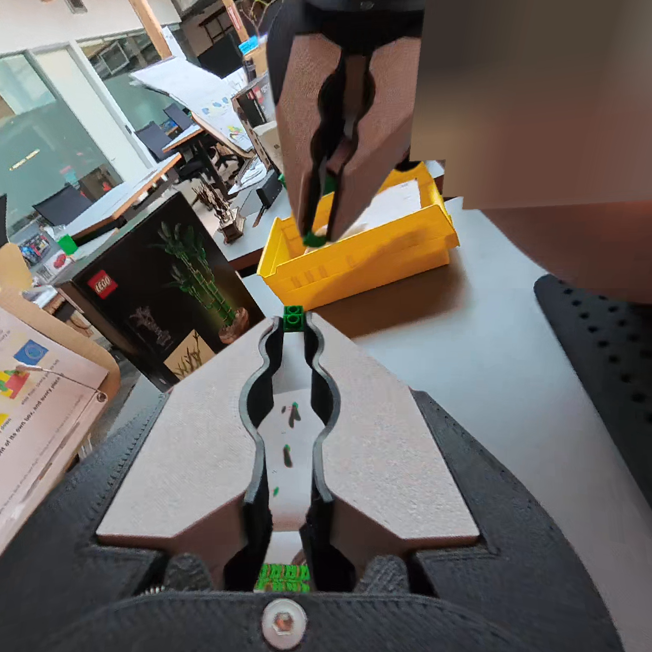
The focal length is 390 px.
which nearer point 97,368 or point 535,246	point 535,246
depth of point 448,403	16.5 inches
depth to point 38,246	76.2 inches
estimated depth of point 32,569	2.1 inches
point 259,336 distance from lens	4.6 inches
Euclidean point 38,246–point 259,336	93.6 inches
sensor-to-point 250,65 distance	169.2 inches
